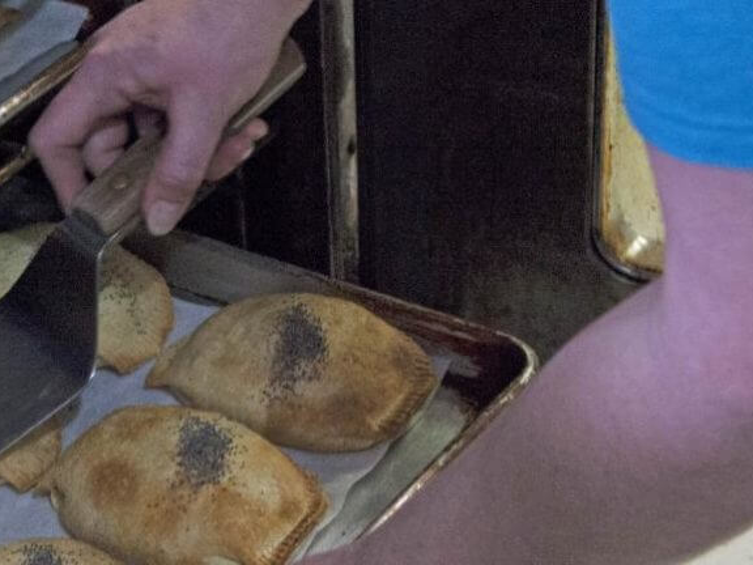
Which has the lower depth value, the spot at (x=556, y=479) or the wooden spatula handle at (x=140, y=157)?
The spot at (x=556, y=479) is in front.
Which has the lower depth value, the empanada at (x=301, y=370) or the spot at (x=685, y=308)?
The spot at (x=685, y=308) is in front.
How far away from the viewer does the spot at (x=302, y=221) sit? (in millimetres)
Close to 1080 millimetres.
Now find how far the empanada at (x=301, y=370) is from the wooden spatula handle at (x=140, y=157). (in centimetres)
I'd say 12.6 centimetres.
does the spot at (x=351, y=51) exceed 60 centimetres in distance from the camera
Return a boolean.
true
